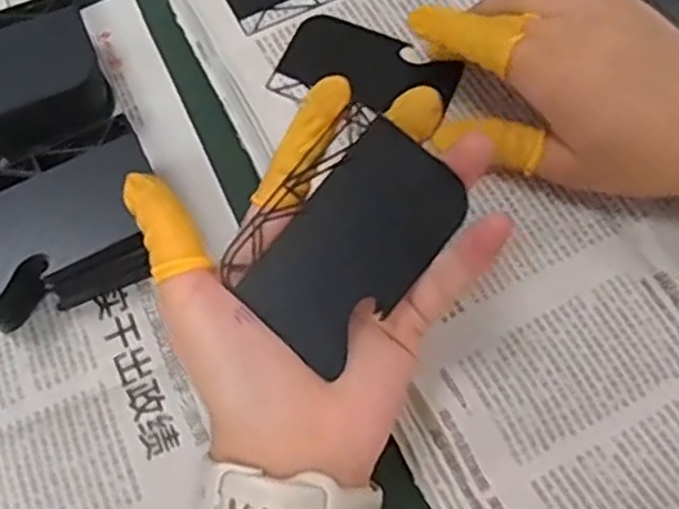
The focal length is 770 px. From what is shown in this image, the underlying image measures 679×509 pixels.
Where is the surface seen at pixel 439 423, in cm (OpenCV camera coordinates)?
(3.8, 6.6, 32.4)

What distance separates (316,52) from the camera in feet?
1.25

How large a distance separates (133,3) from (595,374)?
0.28 m

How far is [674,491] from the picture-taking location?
1.053 ft

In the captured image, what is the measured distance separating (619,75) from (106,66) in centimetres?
23.9

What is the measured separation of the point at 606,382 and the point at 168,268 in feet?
0.62

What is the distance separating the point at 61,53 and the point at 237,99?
0.09 m

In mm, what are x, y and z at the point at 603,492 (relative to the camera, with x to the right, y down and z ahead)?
(98, 89, 321)

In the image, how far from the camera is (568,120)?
12.80 inches

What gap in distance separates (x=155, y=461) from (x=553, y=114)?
8.53 inches

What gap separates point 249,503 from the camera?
24.5 cm

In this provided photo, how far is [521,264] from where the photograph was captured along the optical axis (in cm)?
35.1

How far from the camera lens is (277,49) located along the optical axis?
38.0cm

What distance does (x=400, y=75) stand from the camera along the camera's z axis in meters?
0.38

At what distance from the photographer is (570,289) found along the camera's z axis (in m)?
0.35

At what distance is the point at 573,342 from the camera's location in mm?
341

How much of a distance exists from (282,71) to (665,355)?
8.27 inches

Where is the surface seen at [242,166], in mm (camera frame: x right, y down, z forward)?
(-47, -42, 363)
